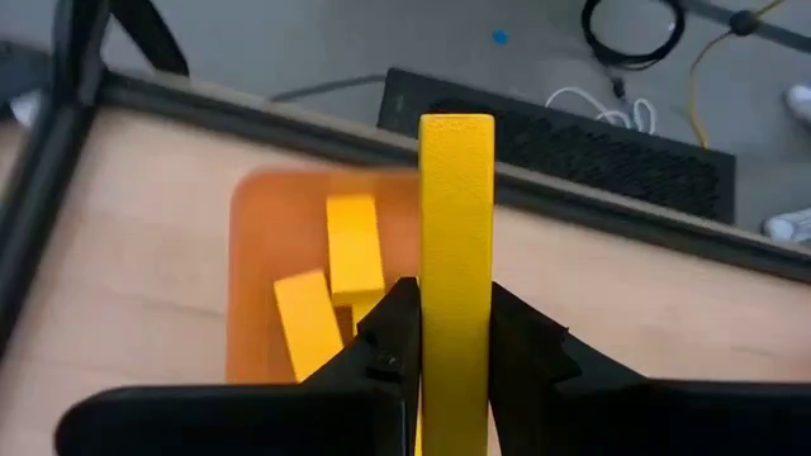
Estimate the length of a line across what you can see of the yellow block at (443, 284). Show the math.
True size ≈ 1.5 cm
Endpoints: (418, 284), (490, 285)
Apparent size = √((490 − 418)² + (285 − 284)²) = 72 px
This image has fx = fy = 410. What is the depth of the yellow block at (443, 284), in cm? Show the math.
Depth = focal length × true size / apparent size = 410 × 1.5 / 72 = 8.5 cm
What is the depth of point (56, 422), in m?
0.233
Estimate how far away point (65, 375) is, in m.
0.237
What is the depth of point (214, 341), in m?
0.254
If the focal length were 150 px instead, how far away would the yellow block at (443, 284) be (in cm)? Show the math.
Depth = focal length × true size / apparent size = 150 × 1.5 / 72 = 3.1 cm
